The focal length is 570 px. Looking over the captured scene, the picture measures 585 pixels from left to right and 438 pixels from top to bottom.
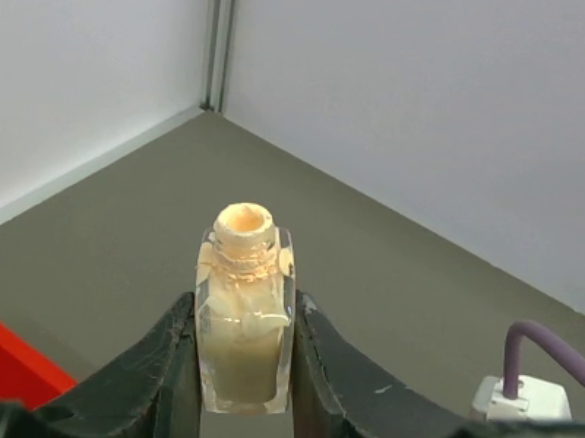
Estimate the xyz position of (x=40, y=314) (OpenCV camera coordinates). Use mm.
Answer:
(-235, 89, 510)

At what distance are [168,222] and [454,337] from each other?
0.33 meters

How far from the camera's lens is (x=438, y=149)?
69.7cm

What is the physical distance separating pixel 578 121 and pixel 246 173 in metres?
0.37

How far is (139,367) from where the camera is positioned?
0.302 feet

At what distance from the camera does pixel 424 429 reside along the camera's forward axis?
0.07 meters

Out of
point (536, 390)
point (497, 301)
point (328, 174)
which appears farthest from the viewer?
point (328, 174)

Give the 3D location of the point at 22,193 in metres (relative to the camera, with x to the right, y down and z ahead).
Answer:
(-0.305, -0.029, 0.620)

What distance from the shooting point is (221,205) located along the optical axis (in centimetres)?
67.1

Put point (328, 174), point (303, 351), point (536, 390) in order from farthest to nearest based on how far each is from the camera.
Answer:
point (328, 174)
point (536, 390)
point (303, 351)

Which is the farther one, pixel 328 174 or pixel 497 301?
pixel 328 174

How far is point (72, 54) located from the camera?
0.60 metres

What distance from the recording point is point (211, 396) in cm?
12.3

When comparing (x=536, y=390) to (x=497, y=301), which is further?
(x=497, y=301)

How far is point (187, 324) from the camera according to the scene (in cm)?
11.6

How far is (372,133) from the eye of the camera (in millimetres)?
734

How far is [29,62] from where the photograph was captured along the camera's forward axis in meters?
0.56

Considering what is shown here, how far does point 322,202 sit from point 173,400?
62.9 centimetres

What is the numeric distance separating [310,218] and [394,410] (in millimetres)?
606

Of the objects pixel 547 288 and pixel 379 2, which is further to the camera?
pixel 547 288

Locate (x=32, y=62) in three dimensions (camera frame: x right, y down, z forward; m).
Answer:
(-0.262, -0.159, 0.556)

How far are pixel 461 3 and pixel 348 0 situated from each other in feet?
0.42

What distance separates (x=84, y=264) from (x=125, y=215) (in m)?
0.09
